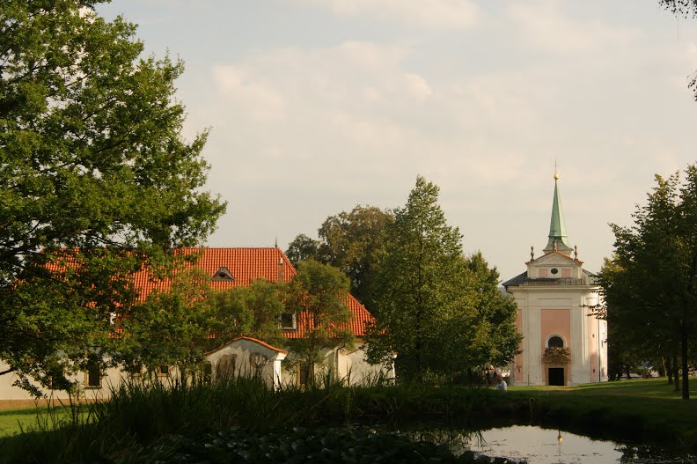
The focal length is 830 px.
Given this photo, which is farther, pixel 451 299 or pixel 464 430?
pixel 451 299

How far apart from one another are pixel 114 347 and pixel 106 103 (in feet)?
19.6

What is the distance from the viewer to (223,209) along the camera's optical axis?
69.7 feet

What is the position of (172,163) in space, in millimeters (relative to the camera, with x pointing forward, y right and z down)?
(20545, -4385, -1714)

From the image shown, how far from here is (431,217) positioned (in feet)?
101

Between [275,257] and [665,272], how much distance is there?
95.4ft

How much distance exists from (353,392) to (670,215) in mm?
13107

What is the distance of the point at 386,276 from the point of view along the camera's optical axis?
30.4 meters

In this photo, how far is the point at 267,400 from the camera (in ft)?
43.7

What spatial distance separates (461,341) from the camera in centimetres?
2971

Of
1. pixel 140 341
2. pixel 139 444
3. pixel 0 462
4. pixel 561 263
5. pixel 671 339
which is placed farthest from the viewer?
pixel 561 263

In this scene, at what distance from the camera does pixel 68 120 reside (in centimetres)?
1920

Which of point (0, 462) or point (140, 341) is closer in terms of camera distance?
point (0, 462)

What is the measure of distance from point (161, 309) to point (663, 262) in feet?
45.5

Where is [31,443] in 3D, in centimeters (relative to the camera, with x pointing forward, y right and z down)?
(889, -342, 228)

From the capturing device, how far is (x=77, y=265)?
2132 cm

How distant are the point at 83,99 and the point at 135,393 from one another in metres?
11.0

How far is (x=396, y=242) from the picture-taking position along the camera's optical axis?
101 ft

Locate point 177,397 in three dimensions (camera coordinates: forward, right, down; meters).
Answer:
(11.48, -2.38, 2.30)

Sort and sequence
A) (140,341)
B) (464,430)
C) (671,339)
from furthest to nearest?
(671,339) → (140,341) → (464,430)

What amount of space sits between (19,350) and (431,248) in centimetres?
1585

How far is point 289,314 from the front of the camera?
129 feet

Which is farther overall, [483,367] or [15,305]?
[483,367]
